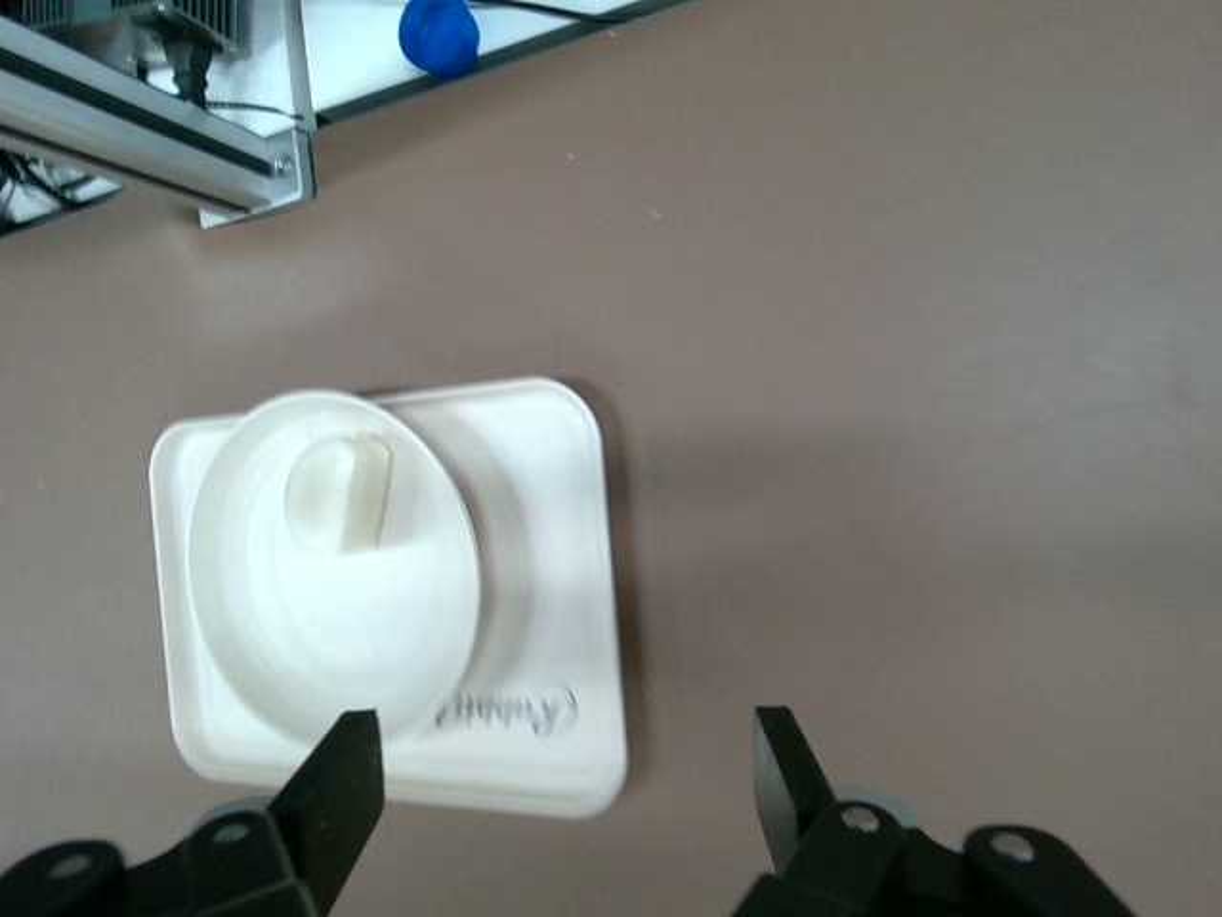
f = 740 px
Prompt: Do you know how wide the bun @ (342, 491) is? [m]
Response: 0.05 m

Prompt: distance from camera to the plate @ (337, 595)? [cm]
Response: 43 cm

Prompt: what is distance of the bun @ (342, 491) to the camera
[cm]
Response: 37 cm

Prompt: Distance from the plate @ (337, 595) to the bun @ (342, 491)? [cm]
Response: 9 cm

